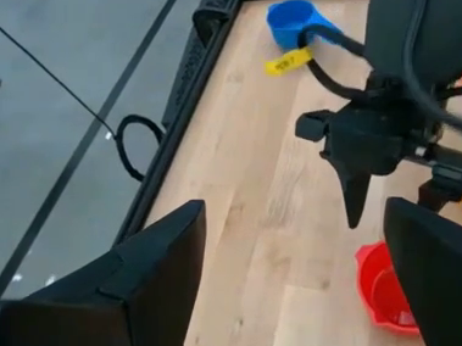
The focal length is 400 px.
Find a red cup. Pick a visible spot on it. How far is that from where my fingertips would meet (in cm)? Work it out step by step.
Where the fingertips would meet: pixel (302, 217), depth ≈ 11.0 cm
Red cup: pixel (380, 291), depth ≈ 37.3 cm
Forward = object depth - fingertip depth = 37.3 - 11.0 = 26.3 cm
Right of the fingertips ≈ 9.9 cm
Down from the fingertips ≈ 11.7 cm
Straight-line distance = sqrt(forward^2 + right^2 + down^2) = sqrt(26.3^2 + 9.9^2 + 11.7^2) = 30.4 cm
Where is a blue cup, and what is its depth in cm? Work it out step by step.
Position in the image: (294, 15)
Opposite edges: (272, 32), (317, 10)
Size in pixels = sqrt((317 - 272)^2 + (32 - 10)^2) = 50 px
Real size ≈ 8.2 cm
Distance from the camera = focal length * real size / size in pixels = 400 * 8.2 / 50 = 65.6 cm
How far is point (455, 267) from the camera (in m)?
0.075
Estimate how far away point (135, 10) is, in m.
2.702
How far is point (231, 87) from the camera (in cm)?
65.3
